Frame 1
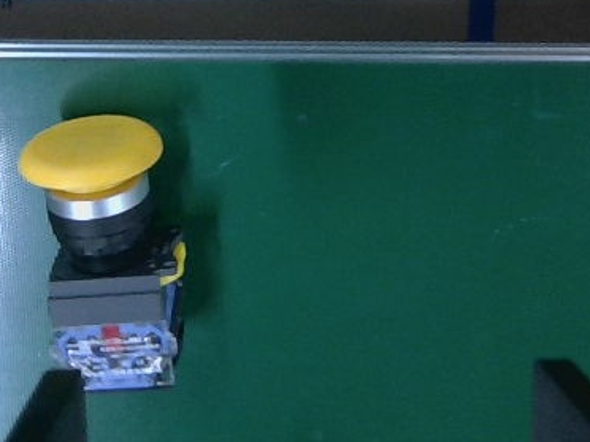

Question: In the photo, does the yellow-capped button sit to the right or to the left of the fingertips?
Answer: left

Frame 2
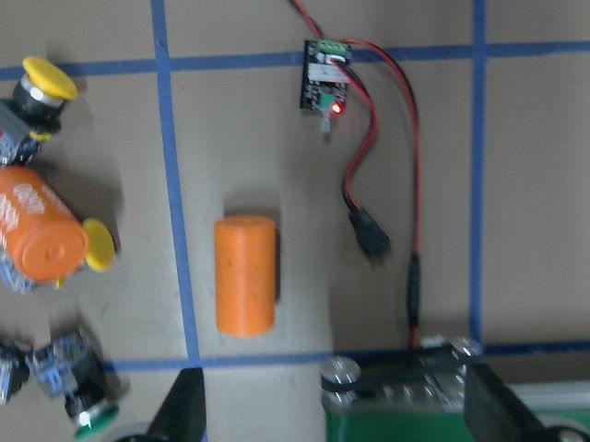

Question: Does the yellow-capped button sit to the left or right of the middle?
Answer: left

